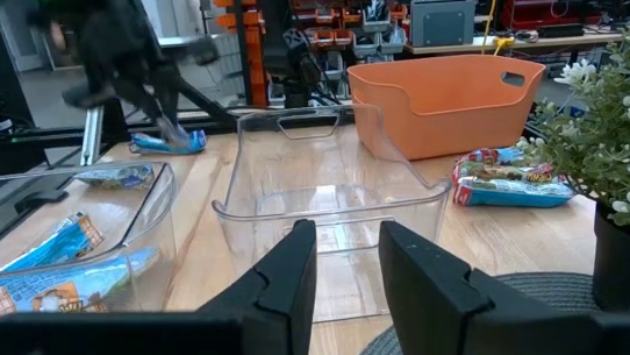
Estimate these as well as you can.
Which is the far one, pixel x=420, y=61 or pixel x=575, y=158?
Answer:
Pixel x=420, y=61
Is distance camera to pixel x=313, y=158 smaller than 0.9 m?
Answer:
Yes
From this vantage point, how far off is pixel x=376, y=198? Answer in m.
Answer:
0.466 m
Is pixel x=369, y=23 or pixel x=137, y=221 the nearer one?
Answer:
Pixel x=137, y=221
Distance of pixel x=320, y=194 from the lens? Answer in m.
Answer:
0.483 m
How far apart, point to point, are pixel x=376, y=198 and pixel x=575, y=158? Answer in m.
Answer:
0.237 m
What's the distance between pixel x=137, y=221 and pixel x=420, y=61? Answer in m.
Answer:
0.543 m
